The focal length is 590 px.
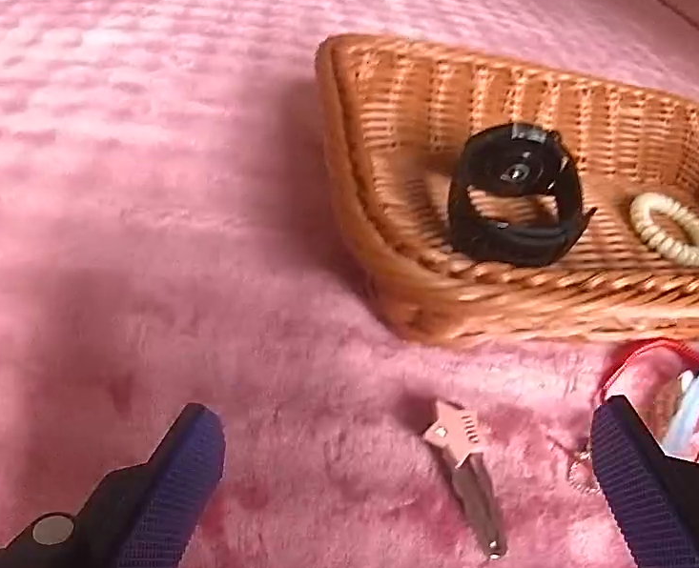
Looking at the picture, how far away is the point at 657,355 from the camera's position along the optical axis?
0.792ft

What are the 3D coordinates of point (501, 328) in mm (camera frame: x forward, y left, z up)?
(212, -56, -17)

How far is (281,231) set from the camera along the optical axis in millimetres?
256

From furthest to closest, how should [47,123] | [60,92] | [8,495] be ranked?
[60,92], [47,123], [8,495]

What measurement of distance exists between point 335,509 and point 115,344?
95 millimetres

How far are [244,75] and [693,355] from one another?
0.311m

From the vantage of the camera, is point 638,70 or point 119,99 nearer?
point 119,99

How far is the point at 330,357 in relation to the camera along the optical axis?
8.36 inches

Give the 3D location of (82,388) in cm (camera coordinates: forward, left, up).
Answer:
(18.2, 9.1, -3.6)

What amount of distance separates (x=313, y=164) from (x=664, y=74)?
20.15 inches

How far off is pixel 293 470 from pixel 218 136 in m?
0.194

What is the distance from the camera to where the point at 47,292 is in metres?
0.208

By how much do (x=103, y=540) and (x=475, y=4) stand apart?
66.6 cm

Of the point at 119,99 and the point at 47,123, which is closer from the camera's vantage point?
the point at 47,123

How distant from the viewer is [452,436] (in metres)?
0.186

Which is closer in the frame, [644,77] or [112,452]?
[112,452]

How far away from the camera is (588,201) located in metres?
0.312

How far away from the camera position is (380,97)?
12.10 inches

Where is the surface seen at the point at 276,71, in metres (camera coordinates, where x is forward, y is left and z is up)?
(0.372, 0.051, 0.140)

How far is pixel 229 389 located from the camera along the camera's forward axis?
19.4 cm

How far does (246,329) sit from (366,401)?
0.169 feet

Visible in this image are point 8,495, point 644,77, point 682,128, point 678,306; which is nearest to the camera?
point 8,495

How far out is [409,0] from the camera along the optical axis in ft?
1.842
